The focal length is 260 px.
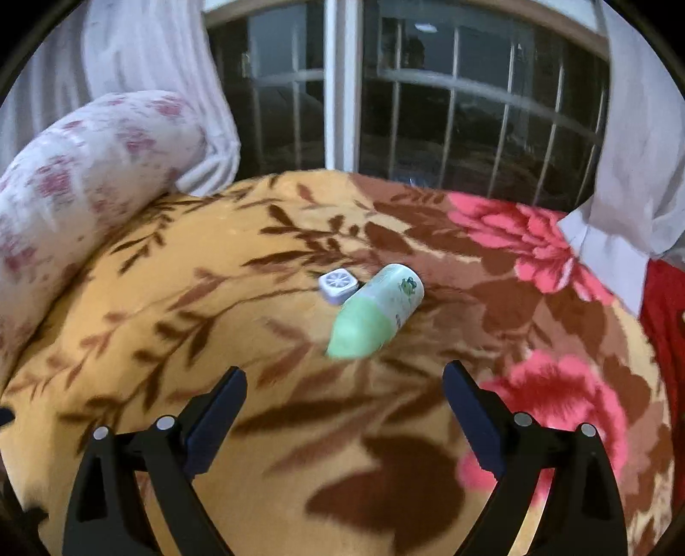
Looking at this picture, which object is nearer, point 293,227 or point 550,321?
point 550,321

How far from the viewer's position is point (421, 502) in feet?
0.425

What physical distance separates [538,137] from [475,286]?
392mm

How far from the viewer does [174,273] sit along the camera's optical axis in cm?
27.8

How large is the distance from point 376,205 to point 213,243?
244 millimetres

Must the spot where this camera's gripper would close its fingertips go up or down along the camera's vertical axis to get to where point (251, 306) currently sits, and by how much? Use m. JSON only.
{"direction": "up", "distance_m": 0.027}

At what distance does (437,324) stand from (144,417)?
0.907 ft

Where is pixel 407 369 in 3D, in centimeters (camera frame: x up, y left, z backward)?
(-5.7, -4.9, -19.9)

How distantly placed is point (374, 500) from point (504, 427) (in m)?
0.117

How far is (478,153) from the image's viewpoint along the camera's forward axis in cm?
42.4

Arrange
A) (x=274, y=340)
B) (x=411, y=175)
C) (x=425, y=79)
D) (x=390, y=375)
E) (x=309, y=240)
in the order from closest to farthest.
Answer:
(x=390, y=375), (x=274, y=340), (x=309, y=240), (x=425, y=79), (x=411, y=175)

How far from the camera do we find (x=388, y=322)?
0.636 ft

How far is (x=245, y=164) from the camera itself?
23.72 inches

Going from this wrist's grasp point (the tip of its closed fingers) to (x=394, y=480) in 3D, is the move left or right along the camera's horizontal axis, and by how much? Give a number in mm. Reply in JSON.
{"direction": "right", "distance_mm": 32}

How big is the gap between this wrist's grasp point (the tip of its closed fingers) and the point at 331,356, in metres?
0.078

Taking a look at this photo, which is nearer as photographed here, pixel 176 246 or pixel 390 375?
pixel 390 375

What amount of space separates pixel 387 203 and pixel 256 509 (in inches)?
16.02

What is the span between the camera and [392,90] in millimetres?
391

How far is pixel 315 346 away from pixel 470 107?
50.5 centimetres

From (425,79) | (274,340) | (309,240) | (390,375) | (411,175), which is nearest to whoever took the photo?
(390,375)

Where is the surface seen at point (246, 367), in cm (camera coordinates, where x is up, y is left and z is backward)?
(-5.7, 8.0, -19.6)

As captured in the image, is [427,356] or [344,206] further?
[344,206]

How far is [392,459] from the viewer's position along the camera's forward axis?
152mm

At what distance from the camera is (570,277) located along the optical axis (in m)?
0.261

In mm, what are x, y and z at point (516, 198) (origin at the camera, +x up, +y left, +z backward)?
(212, -367, -452)

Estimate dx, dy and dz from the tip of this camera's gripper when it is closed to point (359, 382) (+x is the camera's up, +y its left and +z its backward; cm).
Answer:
(-2.8, -0.9, -6.1)

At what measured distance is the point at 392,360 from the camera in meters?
0.205
